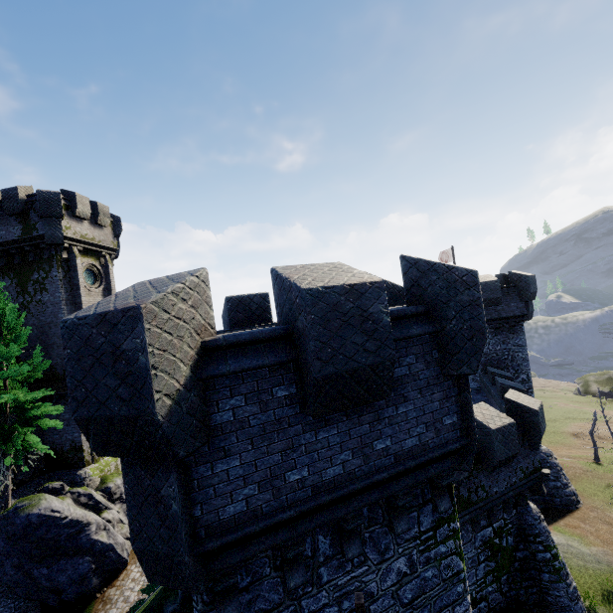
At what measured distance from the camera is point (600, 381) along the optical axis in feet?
200

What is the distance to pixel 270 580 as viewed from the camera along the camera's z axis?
470cm

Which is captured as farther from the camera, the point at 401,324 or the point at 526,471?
the point at 526,471

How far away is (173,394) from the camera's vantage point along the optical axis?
3.61 m

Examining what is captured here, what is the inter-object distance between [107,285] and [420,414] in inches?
1161

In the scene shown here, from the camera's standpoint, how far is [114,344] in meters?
3.52

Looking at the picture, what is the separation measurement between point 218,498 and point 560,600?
18058 millimetres

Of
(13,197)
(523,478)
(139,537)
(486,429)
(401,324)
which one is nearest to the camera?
(139,537)

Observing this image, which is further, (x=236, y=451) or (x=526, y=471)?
(x=526, y=471)

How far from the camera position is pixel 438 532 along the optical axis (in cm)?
599

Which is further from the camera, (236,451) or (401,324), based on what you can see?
(401,324)

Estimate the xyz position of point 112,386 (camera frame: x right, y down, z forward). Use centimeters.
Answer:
(-217, 91, 355)

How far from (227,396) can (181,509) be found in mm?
1372

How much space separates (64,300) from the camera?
23.4 m

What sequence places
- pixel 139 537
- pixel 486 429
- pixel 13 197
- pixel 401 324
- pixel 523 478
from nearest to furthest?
pixel 139 537 → pixel 401 324 → pixel 486 429 → pixel 523 478 → pixel 13 197

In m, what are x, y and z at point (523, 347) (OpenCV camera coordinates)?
(15.52, 2.98, 22.70)

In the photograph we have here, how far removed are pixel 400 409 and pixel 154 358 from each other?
389 cm

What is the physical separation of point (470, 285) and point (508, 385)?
1469cm

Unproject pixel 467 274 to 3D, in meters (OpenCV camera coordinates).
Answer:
(2.78, -0.54, 5.49)

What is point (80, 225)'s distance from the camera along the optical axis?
2513 centimetres

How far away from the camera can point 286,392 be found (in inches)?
178

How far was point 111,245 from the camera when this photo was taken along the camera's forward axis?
28.3m

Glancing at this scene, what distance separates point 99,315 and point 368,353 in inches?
133
